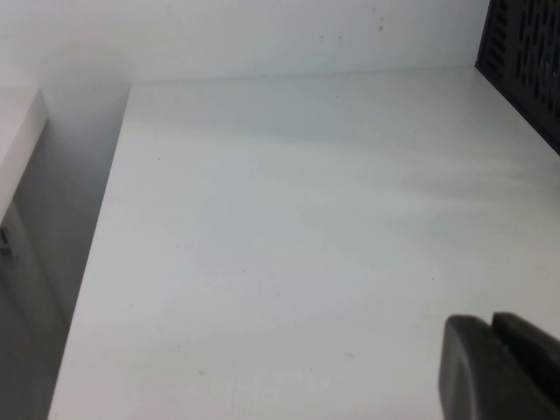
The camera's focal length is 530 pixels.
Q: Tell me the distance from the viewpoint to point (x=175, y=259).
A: 37.2 centimeters
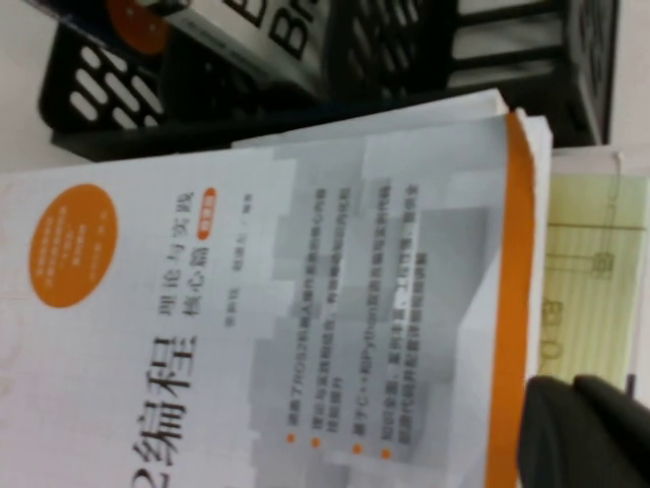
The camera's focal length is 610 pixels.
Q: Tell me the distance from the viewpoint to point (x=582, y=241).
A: 18.3 centimeters
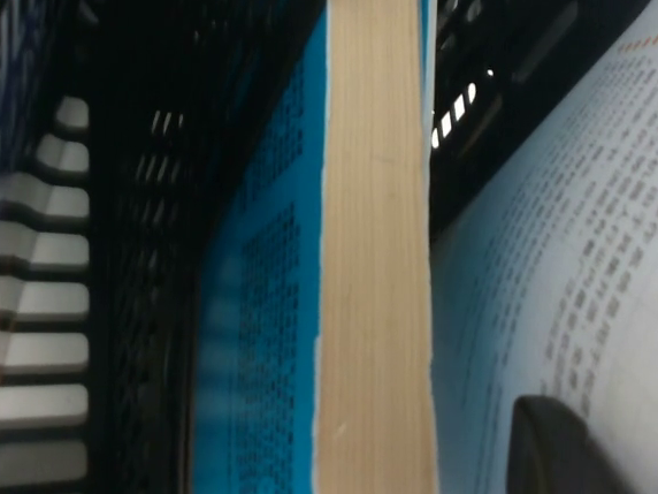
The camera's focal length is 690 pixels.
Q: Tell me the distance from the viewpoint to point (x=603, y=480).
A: 8.3 centimeters
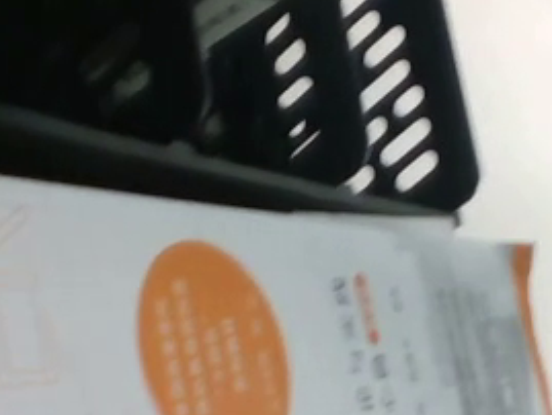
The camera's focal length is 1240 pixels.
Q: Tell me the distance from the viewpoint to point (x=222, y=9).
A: 33.5 centimeters
